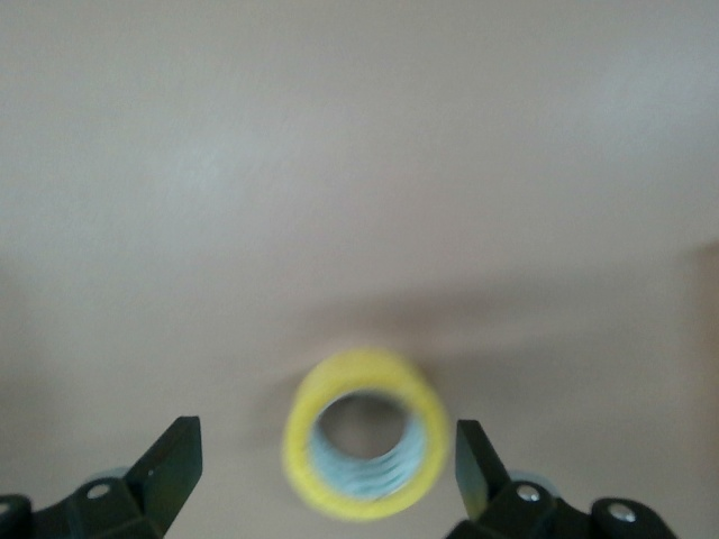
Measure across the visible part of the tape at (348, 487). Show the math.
Real size: about 11.0 cm
Edge pixels: (284, 435), (447, 435)
Size in the image = 447 - 284 = 163 px
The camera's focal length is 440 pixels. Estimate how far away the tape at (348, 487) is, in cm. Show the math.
Distance = focal length * real size / size in the image = 440 * 11.0 / 163 = 29.7 cm
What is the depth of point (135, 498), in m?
0.111
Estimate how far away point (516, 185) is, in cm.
33.3
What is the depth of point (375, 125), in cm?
32.5
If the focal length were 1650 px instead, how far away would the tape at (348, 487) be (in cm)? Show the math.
Distance = focal length * real size / size in the image = 1650 * 11.0 / 163 = 111.3 cm
